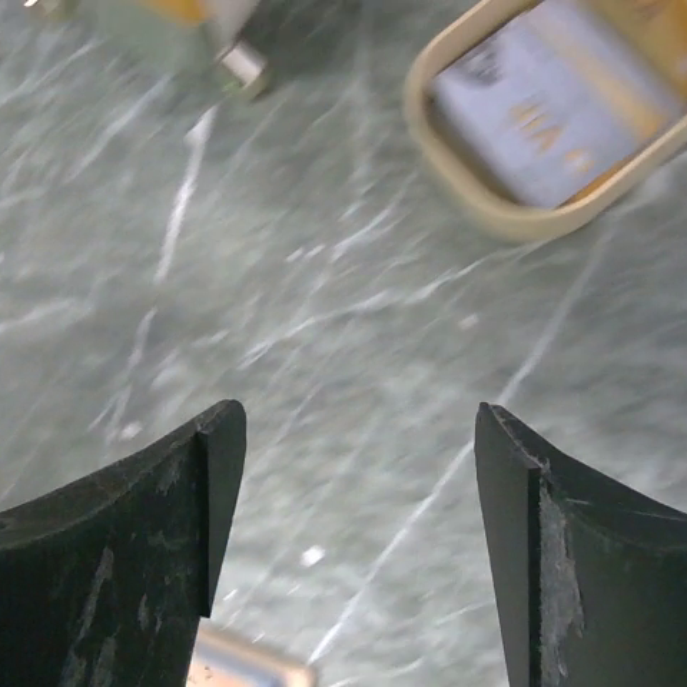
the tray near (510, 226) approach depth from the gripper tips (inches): 5.0
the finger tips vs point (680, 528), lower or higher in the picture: higher
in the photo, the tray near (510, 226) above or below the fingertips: above
